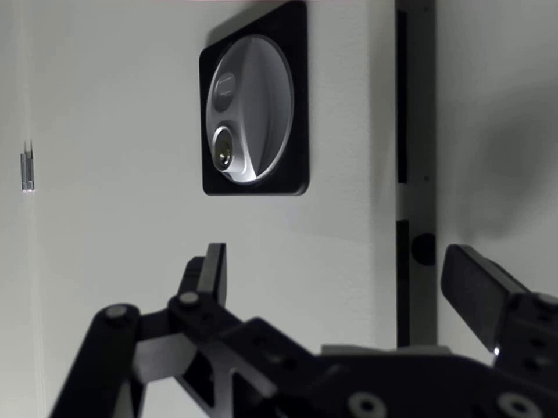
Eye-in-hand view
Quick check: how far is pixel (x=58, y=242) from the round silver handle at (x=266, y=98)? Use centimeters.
47.2 cm

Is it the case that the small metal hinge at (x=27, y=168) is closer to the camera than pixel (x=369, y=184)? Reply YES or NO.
NO

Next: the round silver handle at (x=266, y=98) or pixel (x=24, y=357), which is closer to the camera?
the round silver handle at (x=266, y=98)

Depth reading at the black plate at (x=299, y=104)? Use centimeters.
19.2 cm

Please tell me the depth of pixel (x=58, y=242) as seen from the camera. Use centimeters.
54.4 cm

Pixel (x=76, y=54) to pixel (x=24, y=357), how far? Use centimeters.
61.5 cm

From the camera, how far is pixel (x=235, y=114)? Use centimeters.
20.1 cm

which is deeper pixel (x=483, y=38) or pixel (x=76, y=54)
pixel (x=76, y=54)

